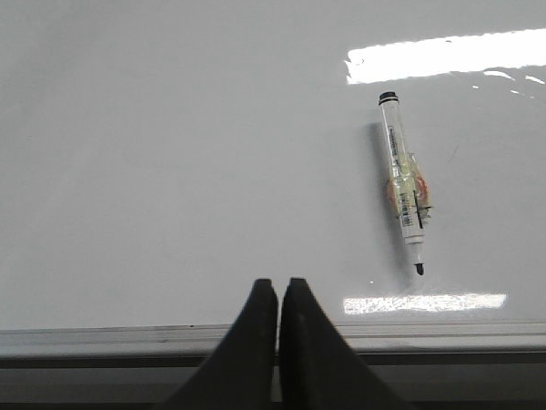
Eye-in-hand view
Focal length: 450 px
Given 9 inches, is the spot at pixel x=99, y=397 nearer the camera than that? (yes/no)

no

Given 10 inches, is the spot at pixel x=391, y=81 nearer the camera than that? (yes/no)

no

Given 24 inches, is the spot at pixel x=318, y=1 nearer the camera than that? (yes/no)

yes

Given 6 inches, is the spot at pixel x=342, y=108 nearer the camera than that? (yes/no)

no

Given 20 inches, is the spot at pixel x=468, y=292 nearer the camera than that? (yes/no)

yes

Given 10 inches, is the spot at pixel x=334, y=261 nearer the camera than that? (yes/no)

no

